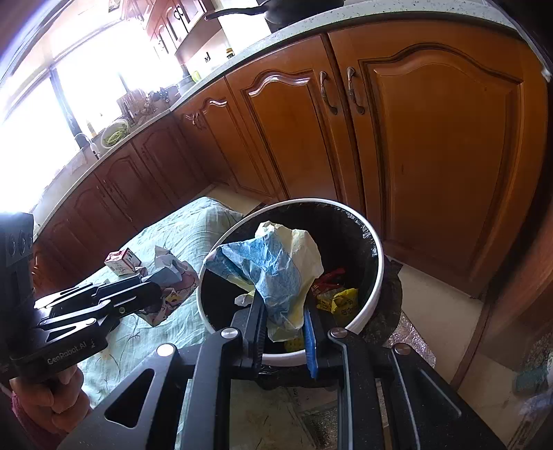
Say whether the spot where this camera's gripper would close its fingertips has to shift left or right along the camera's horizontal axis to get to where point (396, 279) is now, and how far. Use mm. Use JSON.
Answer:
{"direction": "right", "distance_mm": 128}

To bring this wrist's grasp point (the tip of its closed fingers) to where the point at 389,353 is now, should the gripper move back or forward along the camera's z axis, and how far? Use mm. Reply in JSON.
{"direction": "back", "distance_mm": 62}

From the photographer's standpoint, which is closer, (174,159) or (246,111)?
(246,111)

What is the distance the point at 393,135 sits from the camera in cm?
38.5

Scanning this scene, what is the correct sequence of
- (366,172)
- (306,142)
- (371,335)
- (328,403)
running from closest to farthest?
1. (371,335)
2. (328,403)
3. (366,172)
4. (306,142)

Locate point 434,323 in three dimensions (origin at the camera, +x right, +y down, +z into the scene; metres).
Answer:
(0.481, 0.267, 0.497)

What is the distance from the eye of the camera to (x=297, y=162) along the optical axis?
2.364 ft

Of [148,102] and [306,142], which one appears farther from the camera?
[148,102]

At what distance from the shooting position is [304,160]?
0.681m

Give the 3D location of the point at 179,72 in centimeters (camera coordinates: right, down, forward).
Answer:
(-106.6, -173.3, 155.0)

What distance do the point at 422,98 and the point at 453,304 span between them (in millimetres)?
612

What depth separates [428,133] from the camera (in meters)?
0.317

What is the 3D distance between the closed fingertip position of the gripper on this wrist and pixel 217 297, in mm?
139

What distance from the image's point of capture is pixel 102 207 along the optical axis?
1143 mm

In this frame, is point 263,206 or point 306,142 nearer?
point 306,142

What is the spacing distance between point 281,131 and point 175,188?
1.188 meters

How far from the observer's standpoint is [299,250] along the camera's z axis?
0.119 metres

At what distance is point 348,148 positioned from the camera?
0.503m

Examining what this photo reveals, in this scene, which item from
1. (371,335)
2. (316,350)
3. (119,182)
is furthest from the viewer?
(119,182)

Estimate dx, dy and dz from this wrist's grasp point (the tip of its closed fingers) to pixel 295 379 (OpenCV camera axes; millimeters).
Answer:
(15, 115, 62)

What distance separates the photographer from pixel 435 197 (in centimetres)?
40.3

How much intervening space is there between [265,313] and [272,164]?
802 mm

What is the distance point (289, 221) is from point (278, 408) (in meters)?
0.263

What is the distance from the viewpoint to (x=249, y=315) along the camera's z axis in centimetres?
9.5

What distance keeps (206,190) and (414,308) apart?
162.6 cm

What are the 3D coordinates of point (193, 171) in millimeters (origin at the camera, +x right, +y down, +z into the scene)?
(-698, -525, 1532)

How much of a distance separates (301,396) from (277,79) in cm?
74.9
